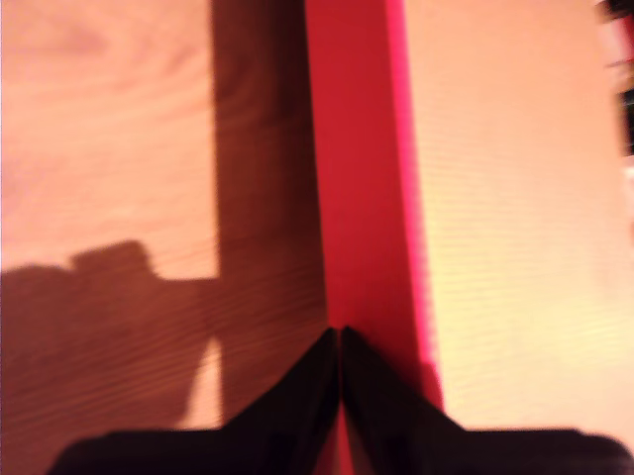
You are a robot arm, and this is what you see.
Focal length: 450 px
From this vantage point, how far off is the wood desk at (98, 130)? ~16.8 cm
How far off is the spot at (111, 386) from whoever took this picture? ~16.1 cm
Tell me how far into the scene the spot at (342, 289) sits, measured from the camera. ~13.5 cm
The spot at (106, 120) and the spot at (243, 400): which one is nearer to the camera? The spot at (106, 120)
